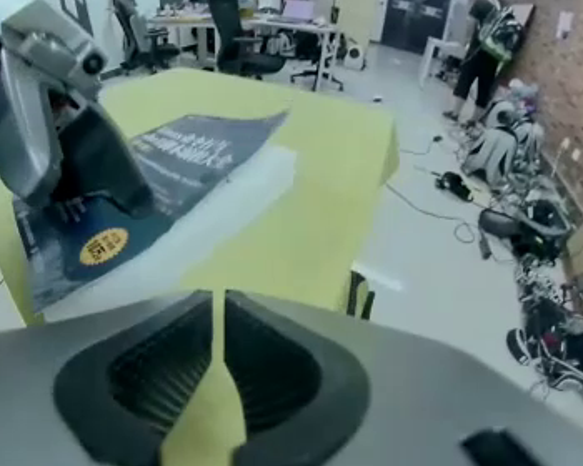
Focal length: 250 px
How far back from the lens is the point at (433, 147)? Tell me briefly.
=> 7.1 ft, roughly.
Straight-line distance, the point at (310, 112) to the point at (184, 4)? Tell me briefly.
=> Around 11.0 ft.
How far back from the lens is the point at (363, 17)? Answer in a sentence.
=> The point at (363, 17) sits about 14.0 ft away.
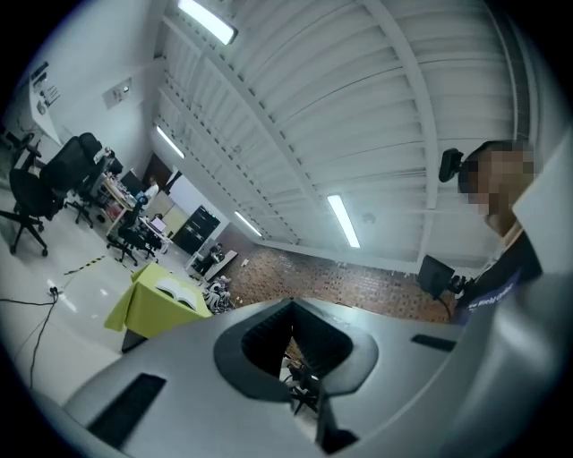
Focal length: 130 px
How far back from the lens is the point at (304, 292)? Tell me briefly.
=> 9.7 ft, roughly.
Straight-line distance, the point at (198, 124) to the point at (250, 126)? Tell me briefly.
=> Around 4.7 ft.
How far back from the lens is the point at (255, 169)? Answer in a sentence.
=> The point at (255, 169) sits about 8.5 ft away.
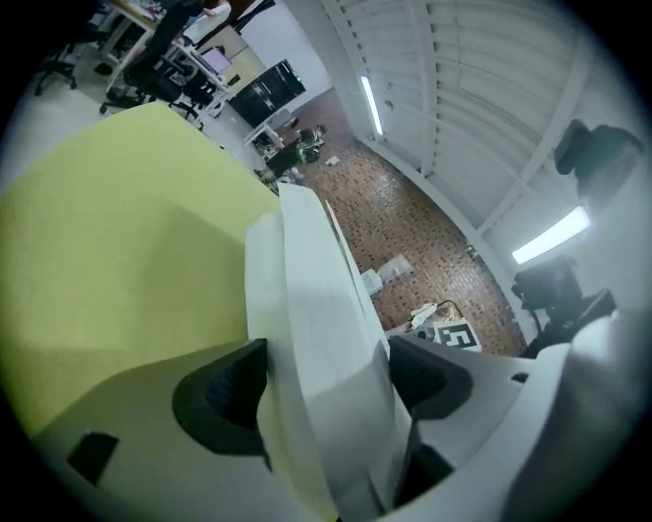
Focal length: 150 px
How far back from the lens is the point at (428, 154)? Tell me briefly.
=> 7.0 ft, roughly.
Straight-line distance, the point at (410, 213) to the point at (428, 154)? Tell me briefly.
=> Around 3.8 ft.
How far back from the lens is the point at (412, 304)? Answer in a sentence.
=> The point at (412, 304) sits about 7.2 ft away.
